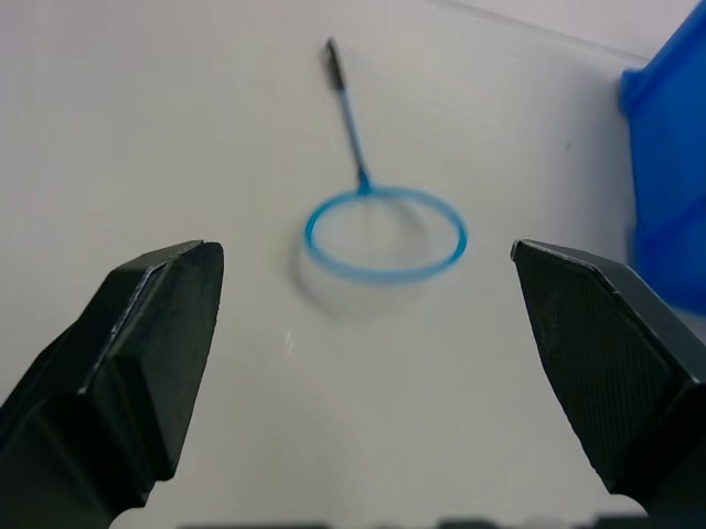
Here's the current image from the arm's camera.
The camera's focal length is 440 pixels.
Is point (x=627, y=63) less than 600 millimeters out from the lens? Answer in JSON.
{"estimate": true}
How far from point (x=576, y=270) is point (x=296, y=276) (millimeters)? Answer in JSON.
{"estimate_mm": 138}
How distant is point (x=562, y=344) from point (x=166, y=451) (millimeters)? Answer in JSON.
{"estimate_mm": 71}
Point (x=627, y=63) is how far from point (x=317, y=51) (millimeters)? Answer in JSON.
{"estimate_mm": 240}
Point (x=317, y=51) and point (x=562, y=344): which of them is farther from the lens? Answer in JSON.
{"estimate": "point (x=317, y=51)"}
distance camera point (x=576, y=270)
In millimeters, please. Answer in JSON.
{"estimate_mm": 75}
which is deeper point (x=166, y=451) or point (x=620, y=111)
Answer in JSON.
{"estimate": "point (x=620, y=111)"}
